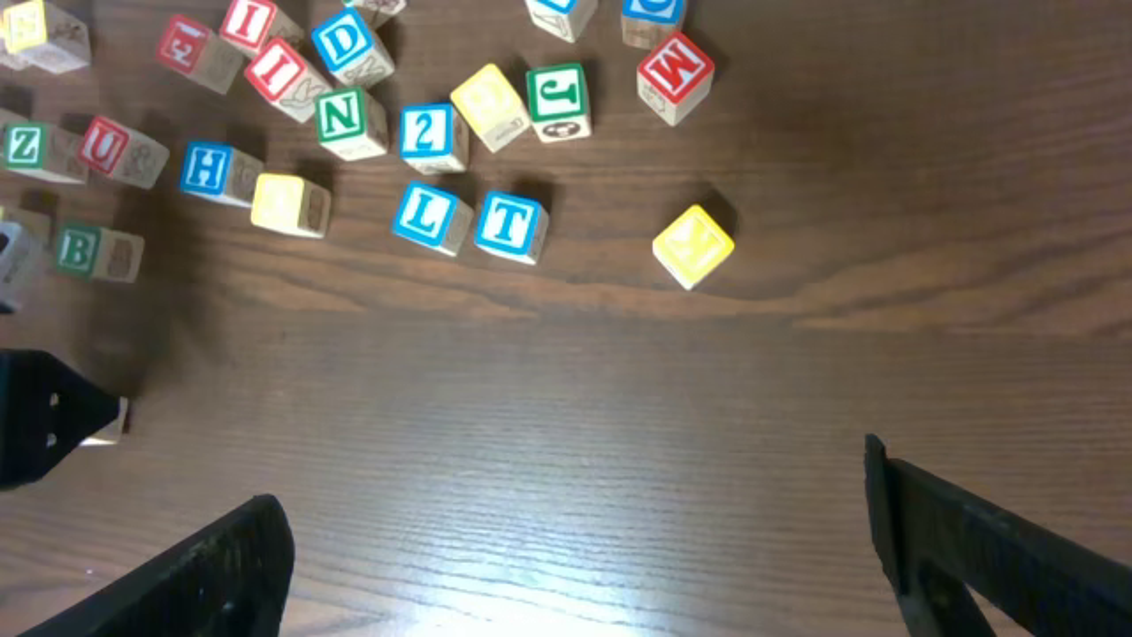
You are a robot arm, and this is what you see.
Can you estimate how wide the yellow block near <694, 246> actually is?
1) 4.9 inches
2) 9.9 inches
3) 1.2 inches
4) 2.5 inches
3)
